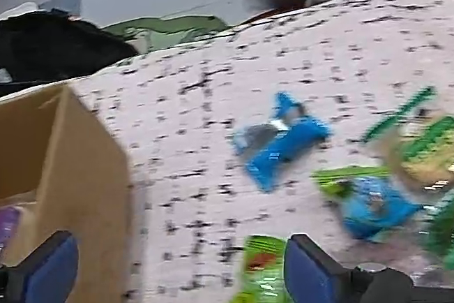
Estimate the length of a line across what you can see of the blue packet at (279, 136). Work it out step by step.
True size ≈ 5.6 cm
Endpoints: (245, 170), (306, 111)
Apparent size = √((306 − 245)² + (170 − 111)²) = 85 px
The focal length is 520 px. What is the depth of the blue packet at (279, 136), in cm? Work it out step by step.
Distance = focal length × true size / apparent size = 520 × 5.6 / 85 = 34.3 cm
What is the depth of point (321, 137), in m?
0.331
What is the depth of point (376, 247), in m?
0.246
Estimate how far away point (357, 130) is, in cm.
32.8
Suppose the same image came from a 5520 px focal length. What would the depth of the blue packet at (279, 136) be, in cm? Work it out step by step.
Distance = focal length × true size / apparent size = 5520 × 5.6 / 85 = 363.7 cm
